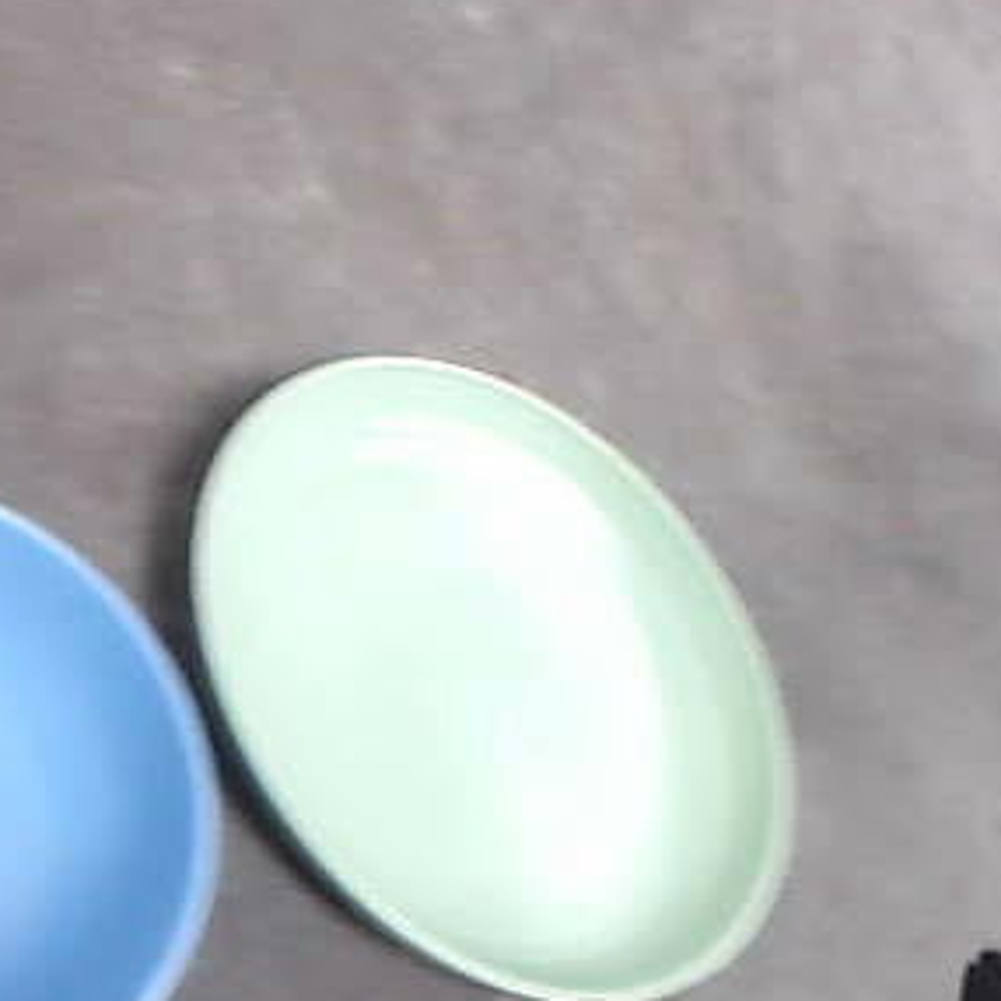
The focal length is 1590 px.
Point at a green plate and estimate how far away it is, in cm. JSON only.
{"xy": [498, 691], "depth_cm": 46.2}
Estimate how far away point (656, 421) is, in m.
0.583
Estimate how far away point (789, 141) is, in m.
0.741
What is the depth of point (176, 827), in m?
0.346
